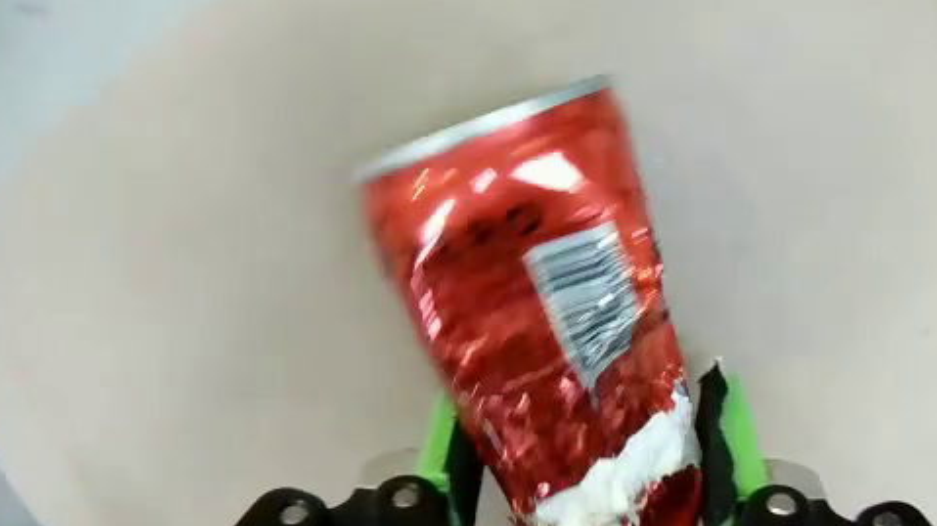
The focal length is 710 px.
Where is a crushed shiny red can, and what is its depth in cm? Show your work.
Position in the image: (538, 311)
Edge pixels: (457, 413), (681, 355)
Span in pixels = √((681 − 457)² + (413 − 355)²) = 231 px
Physical span ≈ 4.3 cm
Depth = focal length × physical span ÷ span in pixels = 710 × 4.3 ÷ 231 = 13.2 cm
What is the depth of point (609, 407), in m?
0.125
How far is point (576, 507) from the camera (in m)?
0.123
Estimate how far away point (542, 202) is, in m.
0.122
